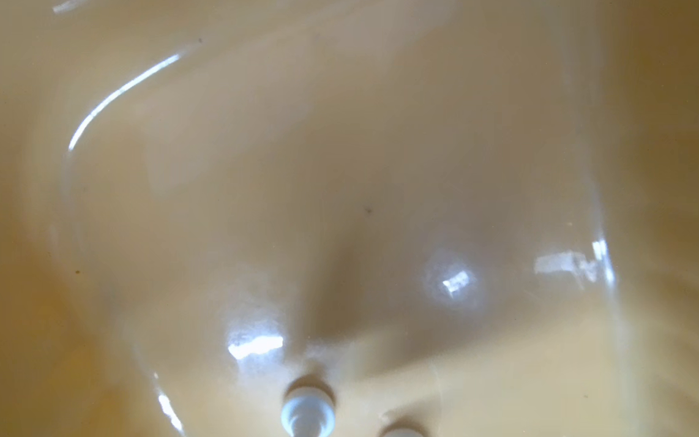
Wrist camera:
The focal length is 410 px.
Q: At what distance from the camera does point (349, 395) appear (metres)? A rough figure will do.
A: The camera is 0.12 m from point (349, 395).
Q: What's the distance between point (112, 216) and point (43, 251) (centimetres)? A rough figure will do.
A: I get 2 cm.
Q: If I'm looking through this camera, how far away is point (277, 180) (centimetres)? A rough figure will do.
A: 10 cm from the camera.
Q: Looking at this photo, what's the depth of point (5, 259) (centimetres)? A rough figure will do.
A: It's 9 cm away.
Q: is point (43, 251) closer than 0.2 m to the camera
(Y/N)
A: Y
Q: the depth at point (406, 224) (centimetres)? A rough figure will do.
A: That's 11 cm.
